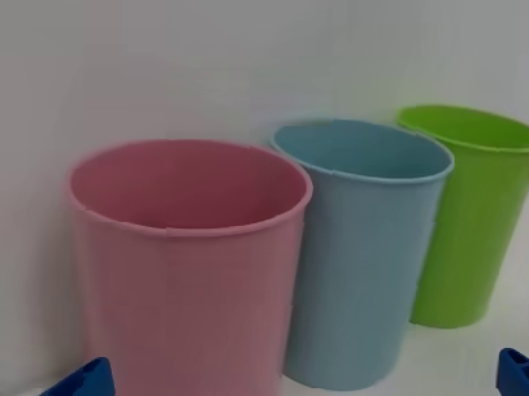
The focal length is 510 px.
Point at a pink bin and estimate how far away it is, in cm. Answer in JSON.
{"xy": [182, 313], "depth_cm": 31.4}
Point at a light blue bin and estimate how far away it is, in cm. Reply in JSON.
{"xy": [358, 261], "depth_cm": 42.0}
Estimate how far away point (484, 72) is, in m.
0.688
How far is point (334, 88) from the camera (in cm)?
52.8
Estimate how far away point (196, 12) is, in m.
0.400
